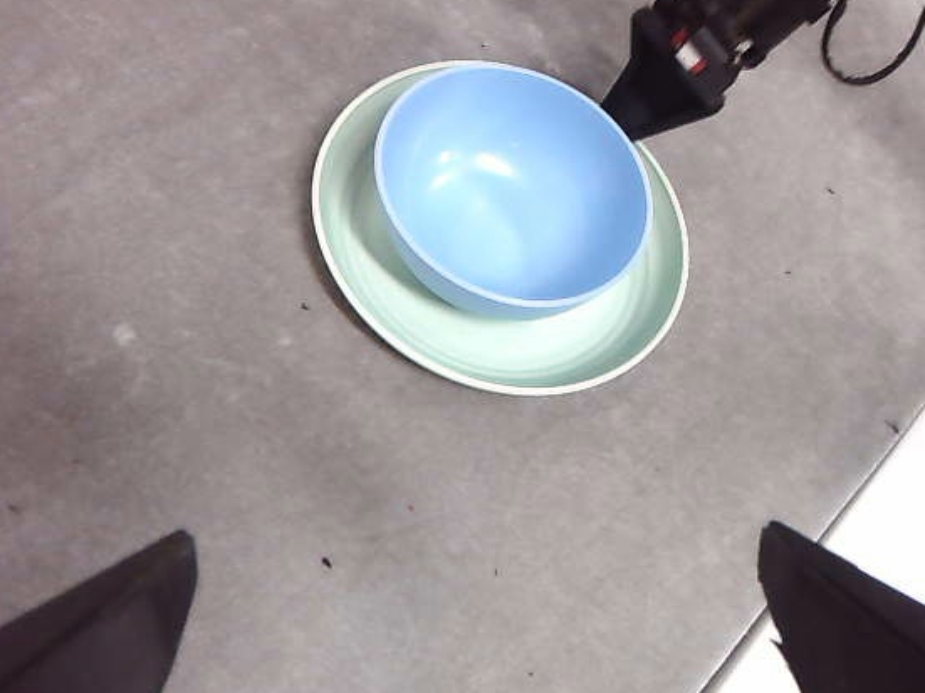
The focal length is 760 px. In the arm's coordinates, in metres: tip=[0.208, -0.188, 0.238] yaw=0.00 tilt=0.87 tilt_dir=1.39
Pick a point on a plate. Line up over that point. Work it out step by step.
Plate: at (502, 339)
Spot straight below the gripper: (374, 688)
Gap right in the image ≈ 0.052 m
Gap up in the image ≈ 0.161 m
Image right, in the arm's axes = (cos(yaw), sin(yaw)) = (cos(0.00), sin(0.00)) = (1.000, 0.000)
Image up, in the arm's axes = (-sin(yaw), cos(yaw)) = (0.000, 1.000)
Move = gap right × image right + gap up × image up = 0.052 × (1.000, 0.000) + 0.161 × (0.000, 1.000) = (0.052, 0.161) m
New position = tip + move = (0.208, -0.188) + (0.052, 0.161) = (0.260, -0.027) m
Distance to move = √(0.052² + 0.161²) = 0.169 m
Lined up already (within 0.02 m)? 0.169 ≥ 0.02, so no
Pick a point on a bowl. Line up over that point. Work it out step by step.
Bowl: at (511, 182)
Spot straight below the gripper: (374, 688)
Gap right in the image ≈ 0.056 m
Gap up in the image ≈ 0.255 m
Image right, in the arm's axes = (cos(yaw), sin(yaw)) = (cos(0.00), sin(0.00)) = (1.000, 0.000)
Image up, in the arm's axes = (-sin(yaw), cos(yaw)) = (0.000, 1.000)
Move = gap right × image right + gap up × image up = 0.056 × (1.000, 0.000) + 0.255 × (0.000, 1.000) = (0.056, 0.255) m
New position = tip + move = (0.208, -0.188) + (0.056, 0.255) = (0.264, 0.067) m
Distance to move = √(0.056² + 0.255²) = 0.261 m
Lined up already (within 0.02 m)? 0.261 ≥ 0.02, so no
